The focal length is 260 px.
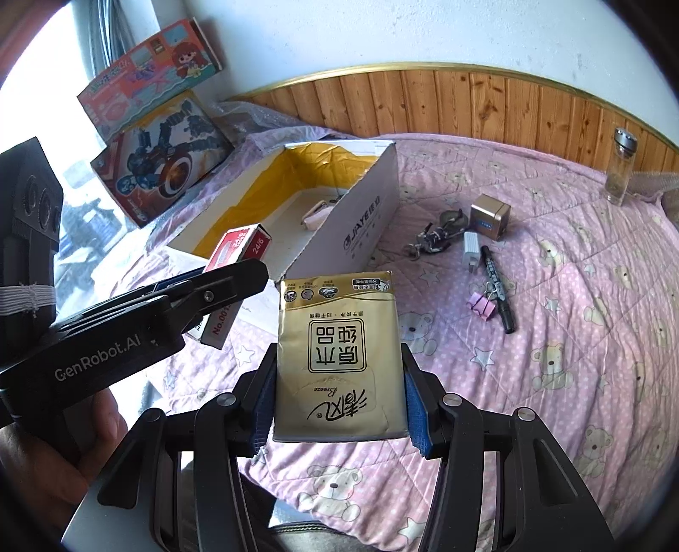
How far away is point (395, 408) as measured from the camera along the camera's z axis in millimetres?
87

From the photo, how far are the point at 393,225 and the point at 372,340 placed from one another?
1.104 ft

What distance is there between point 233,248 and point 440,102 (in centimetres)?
67.5

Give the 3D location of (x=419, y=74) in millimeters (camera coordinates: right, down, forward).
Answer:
(211, -528, 488)

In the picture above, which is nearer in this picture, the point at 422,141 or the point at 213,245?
the point at 213,245

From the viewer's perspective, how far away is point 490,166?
482 mm

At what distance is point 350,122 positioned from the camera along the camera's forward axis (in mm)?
698

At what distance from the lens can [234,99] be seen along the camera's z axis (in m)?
0.778

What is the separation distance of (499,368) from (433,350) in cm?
7.7

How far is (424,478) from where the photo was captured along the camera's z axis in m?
0.177

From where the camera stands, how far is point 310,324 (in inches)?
4.22

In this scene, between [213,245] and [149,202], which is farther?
[149,202]

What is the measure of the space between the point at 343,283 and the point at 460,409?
7.1cm

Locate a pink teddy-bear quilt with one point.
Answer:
(573, 306)

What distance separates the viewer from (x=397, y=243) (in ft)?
1.243

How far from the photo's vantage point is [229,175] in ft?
2.339

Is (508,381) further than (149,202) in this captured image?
No

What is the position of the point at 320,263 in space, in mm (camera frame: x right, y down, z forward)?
(-15, -17, 251)
